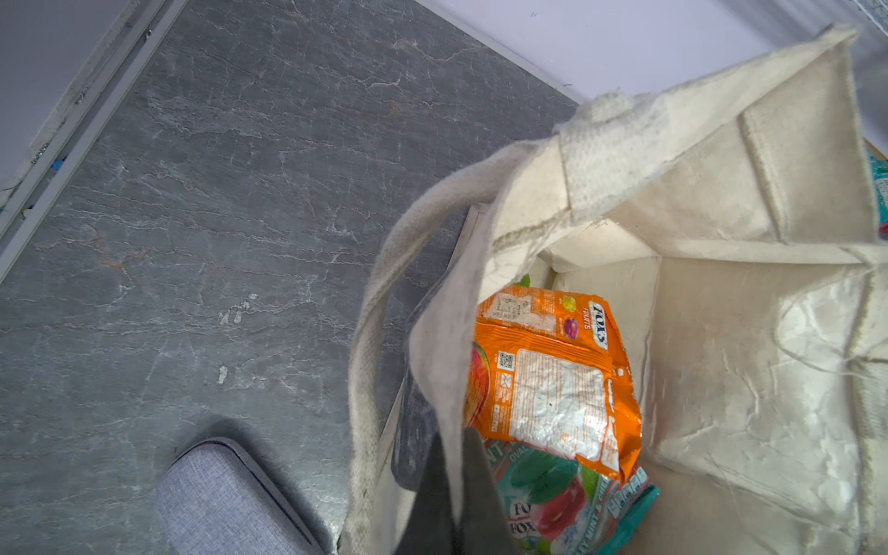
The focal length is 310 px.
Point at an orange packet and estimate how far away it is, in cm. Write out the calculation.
Location: (550, 397)
Opposite edges: (549, 452), (571, 293)
Size in the image = sqrt((571 - 549)**2 + (452 - 293)**2) = 161 px
Actual size ~ 11.1 cm
Distance from the camera = focal length * actual size / size in the image = 310 * 11.1 / 161 = 21.4 cm
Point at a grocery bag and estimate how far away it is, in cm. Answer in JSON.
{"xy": [615, 197], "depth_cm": 9.0}
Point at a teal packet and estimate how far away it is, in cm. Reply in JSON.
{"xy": [571, 511], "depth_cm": 21.1}
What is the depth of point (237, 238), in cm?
30.0
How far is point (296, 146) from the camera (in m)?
0.334
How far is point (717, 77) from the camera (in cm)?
8.9
